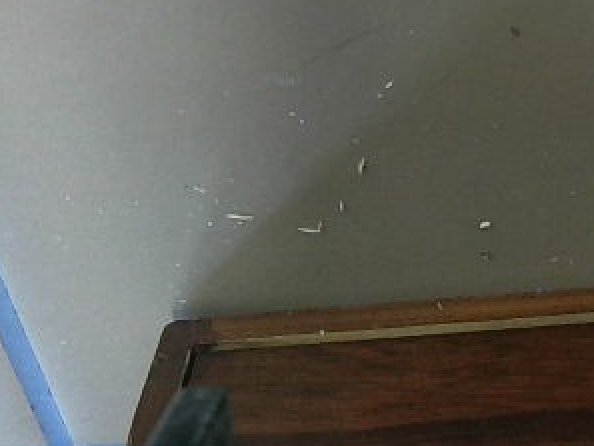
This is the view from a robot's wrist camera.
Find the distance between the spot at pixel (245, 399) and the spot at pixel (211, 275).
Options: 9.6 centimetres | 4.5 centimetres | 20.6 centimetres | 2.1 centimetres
4.5 centimetres
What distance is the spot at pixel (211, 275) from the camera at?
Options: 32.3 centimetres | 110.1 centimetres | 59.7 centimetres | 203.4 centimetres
32.3 centimetres
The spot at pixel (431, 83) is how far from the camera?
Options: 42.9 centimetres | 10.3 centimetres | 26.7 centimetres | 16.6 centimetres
26.7 centimetres
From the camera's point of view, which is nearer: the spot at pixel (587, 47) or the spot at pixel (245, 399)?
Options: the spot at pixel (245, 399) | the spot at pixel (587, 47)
the spot at pixel (587, 47)
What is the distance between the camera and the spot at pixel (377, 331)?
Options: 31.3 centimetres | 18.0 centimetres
31.3 centimetres
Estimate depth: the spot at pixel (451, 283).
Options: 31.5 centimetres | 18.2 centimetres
31.5 centimetres
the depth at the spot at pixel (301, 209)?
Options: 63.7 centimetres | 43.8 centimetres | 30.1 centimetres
30.1 centimetres
